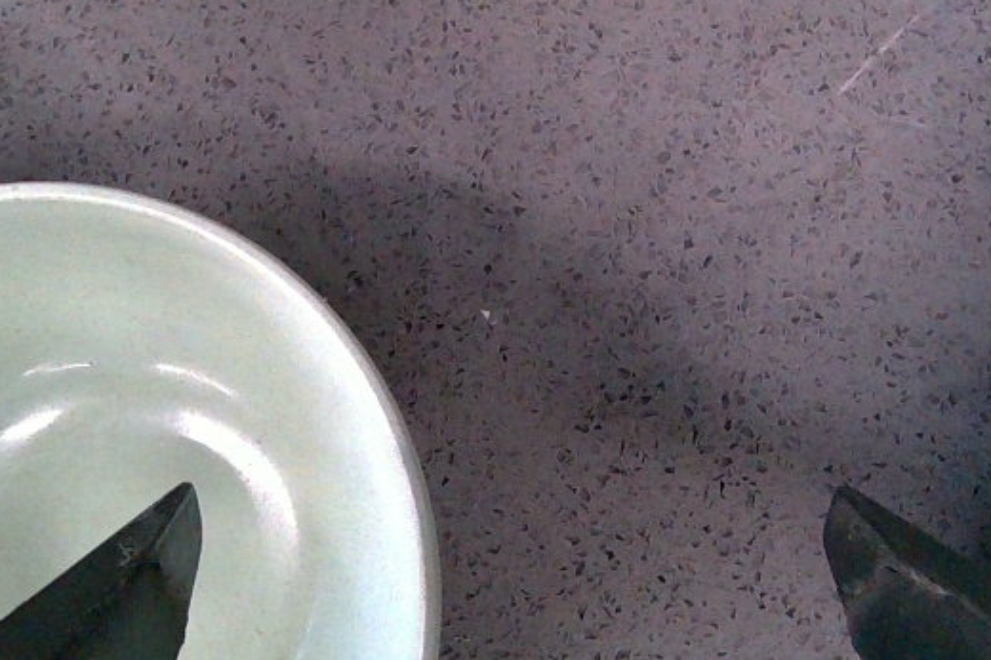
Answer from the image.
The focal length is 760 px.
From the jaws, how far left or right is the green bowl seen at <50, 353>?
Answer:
91 millimeters to the left
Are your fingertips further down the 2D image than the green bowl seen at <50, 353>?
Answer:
yes
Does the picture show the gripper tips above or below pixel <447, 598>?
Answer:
above
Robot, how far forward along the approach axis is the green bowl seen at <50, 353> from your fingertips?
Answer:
about 62 millimeters
